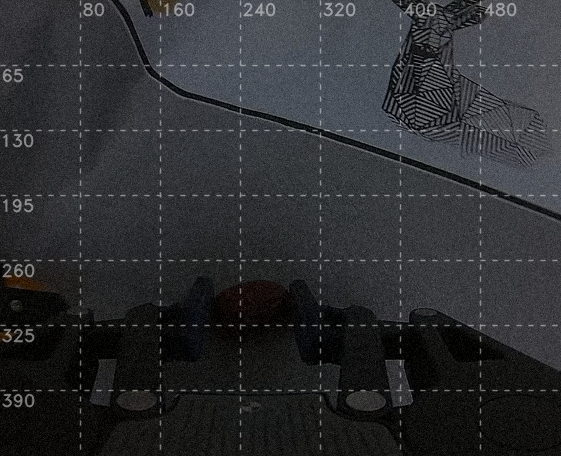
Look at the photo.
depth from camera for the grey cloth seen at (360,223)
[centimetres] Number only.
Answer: 19.8
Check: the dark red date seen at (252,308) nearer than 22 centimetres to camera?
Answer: yes
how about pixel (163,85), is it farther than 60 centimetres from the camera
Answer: no
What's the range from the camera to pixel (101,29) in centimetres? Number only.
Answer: 19.3
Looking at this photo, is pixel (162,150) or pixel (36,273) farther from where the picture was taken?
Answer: pixel (162,150)
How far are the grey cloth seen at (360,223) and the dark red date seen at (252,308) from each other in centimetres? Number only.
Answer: 7.9
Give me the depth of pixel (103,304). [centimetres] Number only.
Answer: 17.8
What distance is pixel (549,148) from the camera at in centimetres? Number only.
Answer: 21.2
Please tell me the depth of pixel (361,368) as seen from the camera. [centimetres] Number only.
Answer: 7.2
